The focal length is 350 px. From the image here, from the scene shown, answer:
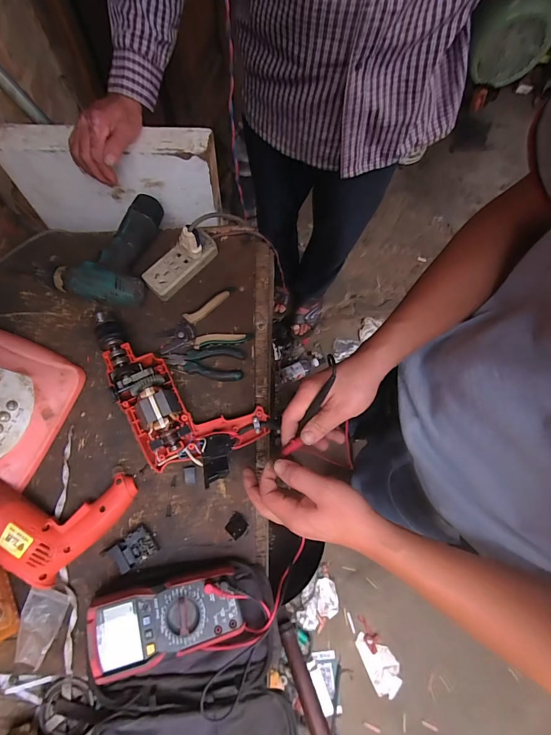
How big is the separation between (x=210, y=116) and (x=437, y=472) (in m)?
1.367

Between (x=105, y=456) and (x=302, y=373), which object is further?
(x=302, y=373)

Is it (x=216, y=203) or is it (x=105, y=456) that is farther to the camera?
(x=216, y=203)

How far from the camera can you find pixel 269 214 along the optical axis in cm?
146.6

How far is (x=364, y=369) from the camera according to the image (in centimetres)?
39.7

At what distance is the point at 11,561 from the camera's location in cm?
42.0

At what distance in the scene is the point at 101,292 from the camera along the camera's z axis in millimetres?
538

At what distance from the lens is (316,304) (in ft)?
4.613

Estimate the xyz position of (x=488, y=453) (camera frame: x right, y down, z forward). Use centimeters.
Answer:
(19.3, 8.0, 34.8)

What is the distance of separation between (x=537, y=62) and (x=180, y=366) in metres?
2.271

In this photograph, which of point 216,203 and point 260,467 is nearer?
point 260,467

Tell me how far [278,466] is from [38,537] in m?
0.340

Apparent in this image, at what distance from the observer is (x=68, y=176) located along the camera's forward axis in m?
0.581

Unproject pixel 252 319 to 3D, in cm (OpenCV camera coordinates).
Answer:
(-4.2, -8.0, 59.1)

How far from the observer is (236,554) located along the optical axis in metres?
0.483

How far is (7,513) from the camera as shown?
0.429 metres

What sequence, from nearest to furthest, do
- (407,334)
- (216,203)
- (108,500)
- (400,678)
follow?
(407,334)
(108,500)
(216,203)
(400,678)

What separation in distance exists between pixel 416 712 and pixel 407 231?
5.738 ft

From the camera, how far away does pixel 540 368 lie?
30.6 centimetres

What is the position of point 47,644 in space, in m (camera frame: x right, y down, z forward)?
(-0.294, 0.357, 0.422)

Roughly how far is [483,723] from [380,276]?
5.166ft

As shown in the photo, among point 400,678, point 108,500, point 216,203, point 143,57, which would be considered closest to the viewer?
point 108,500

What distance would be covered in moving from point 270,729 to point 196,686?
0.101 meters
